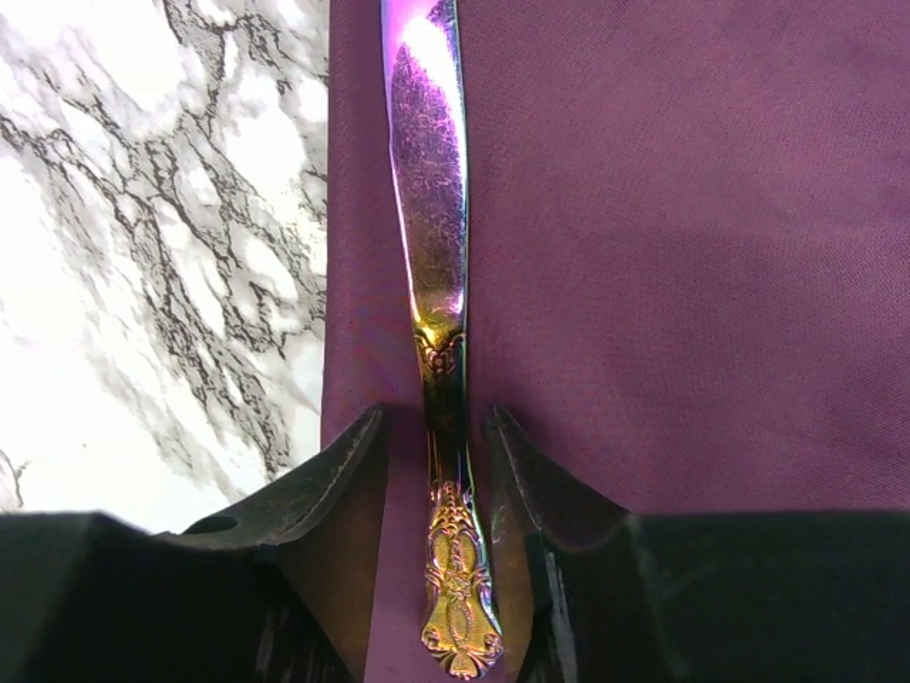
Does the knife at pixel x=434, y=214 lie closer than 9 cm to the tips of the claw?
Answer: Yes
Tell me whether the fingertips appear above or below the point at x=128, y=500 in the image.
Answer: Above
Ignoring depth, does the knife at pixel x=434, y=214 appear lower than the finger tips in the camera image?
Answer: No
